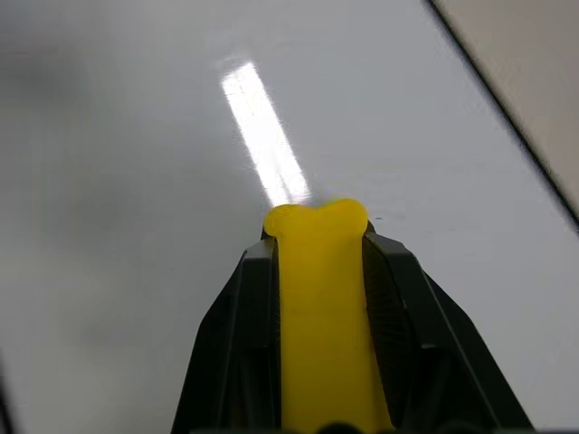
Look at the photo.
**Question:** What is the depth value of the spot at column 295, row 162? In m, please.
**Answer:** ~0.130 metres

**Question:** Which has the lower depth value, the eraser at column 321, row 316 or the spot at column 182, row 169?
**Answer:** the eraser at column 321, row 316

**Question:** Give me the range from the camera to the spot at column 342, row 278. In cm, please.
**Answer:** ~9.1 centimetres

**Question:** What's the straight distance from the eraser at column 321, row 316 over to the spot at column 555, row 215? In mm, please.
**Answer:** ~100 millimetres

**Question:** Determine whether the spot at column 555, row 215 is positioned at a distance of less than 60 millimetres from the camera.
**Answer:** no

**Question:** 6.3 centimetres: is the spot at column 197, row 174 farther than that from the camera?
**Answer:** yes

